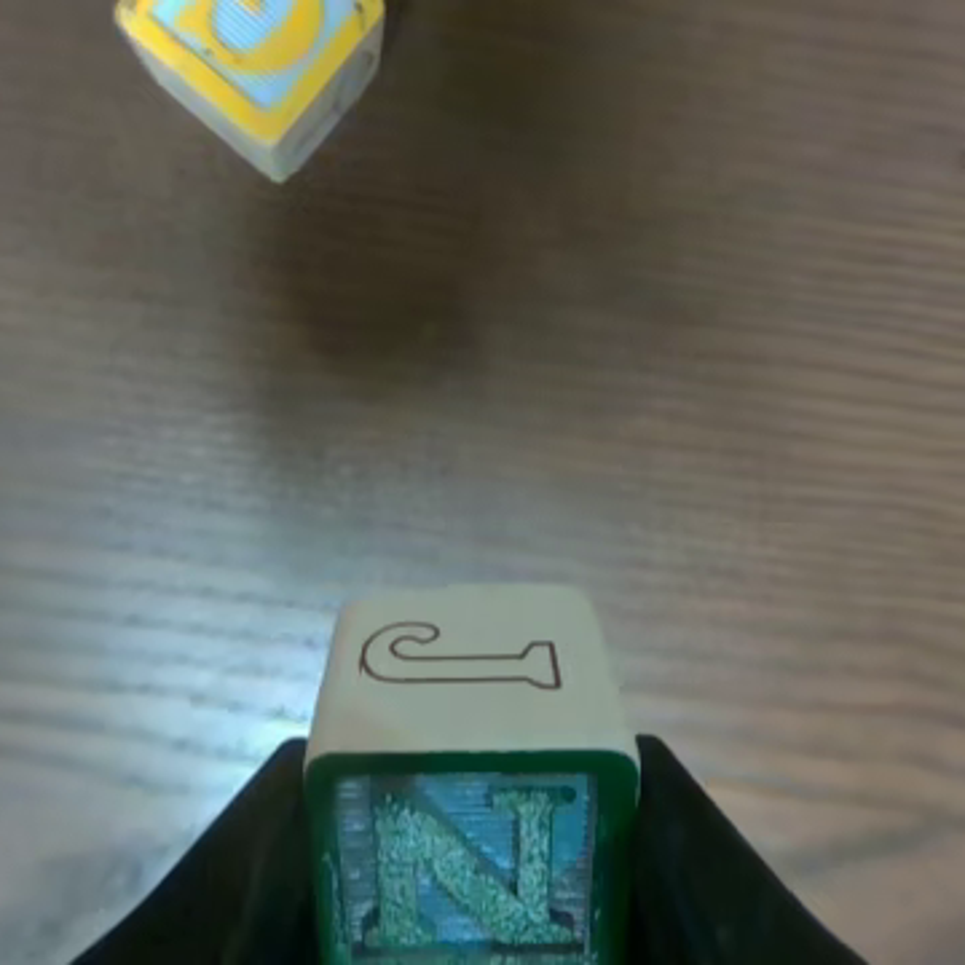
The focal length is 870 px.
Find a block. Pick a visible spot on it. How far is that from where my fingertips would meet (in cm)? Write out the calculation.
Where the fingertips would meet: at (445, 791), depth ≈ 9.5 cm
Block: at (475, 749), depth ≈ 7.5 cm
Forward = object depth - fingertip depth = 7.5 - 9.5 = -2.0 cm
Right of the fingertips ≈ 0.3 cm
Down from the fingertips ≈ -1.1 cm
Total distance = sqrt(forward^2 + right^2 + down^2) = sqrt((-2.0)^2 + 0.3^2 + (-1.1)^2) = 2.3 cm
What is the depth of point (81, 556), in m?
0.168
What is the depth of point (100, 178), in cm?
16.0
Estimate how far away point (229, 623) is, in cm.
17.3
